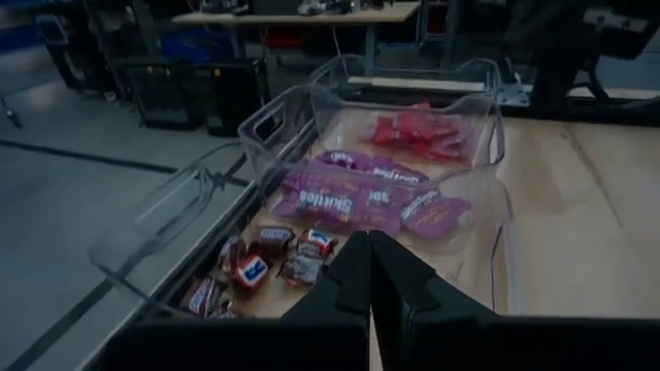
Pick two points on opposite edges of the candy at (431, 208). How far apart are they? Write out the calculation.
True span ≈ 4.9 cm
Edges: (419, 196), (451, 228)
Span in the image = √((451 - 419)² + (228 - 196)²) = 45 px
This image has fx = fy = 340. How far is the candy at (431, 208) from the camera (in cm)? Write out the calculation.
Distance = focal length × true span / span in the image = 340 × 4.9 / 45 = 37.0 cm
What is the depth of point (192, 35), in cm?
292.4
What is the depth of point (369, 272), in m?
0.077
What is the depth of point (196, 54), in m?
2.768
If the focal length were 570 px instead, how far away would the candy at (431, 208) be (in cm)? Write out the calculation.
Distance = focal length × true span / span in the image = 570 × 4.9 / 45 = 62.1 cm
